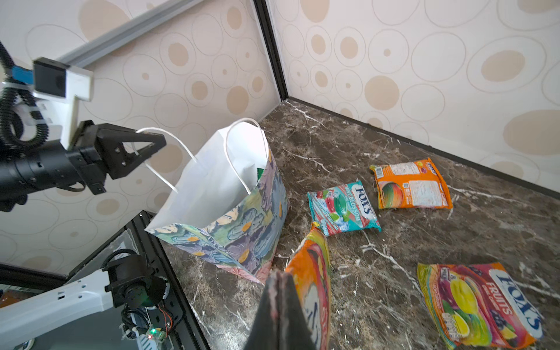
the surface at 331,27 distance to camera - 56.9 centimeters
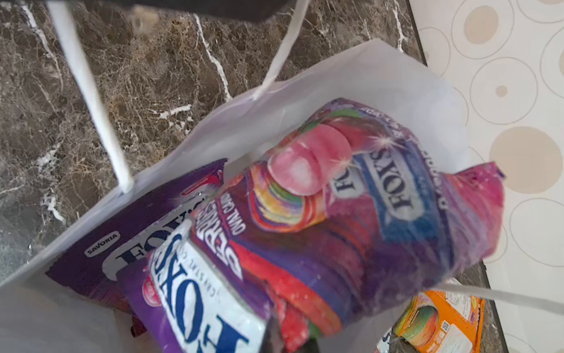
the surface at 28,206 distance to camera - 31.5 centimeters
